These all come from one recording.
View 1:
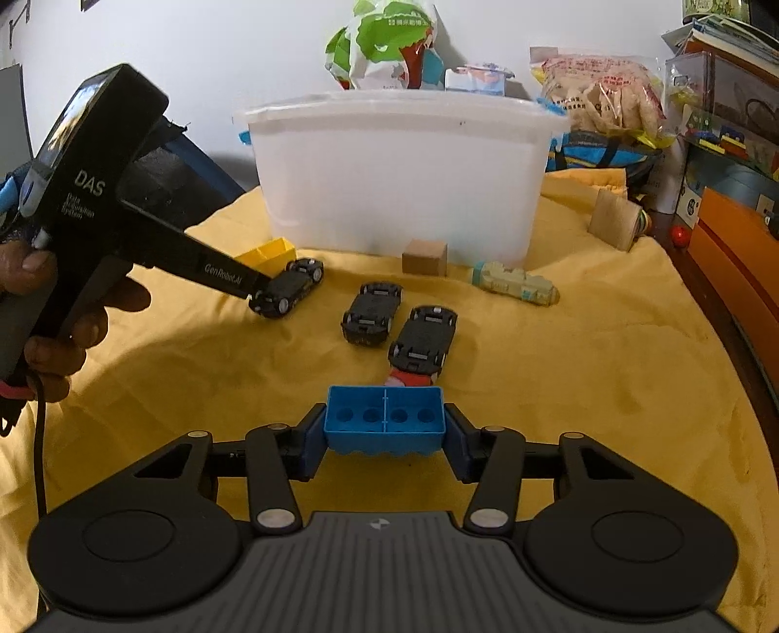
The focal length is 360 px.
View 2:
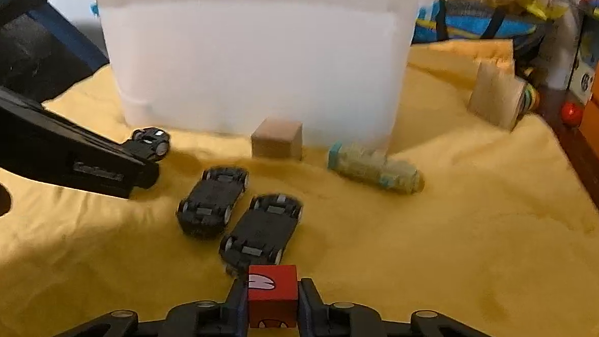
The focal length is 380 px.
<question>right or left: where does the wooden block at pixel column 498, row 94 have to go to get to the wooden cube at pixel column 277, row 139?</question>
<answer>left</answer>
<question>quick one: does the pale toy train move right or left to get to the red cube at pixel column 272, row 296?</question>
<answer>left</answer>
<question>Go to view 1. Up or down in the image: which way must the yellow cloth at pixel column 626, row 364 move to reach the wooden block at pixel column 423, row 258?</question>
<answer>up</answer>
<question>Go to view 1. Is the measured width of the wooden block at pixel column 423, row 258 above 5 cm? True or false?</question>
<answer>false</answer>
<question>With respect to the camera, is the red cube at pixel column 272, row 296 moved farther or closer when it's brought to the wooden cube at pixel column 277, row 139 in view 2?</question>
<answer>farther</answer>
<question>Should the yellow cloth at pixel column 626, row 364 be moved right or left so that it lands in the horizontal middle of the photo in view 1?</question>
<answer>left</answer>
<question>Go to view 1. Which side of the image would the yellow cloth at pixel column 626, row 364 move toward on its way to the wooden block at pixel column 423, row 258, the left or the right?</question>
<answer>left</answer>
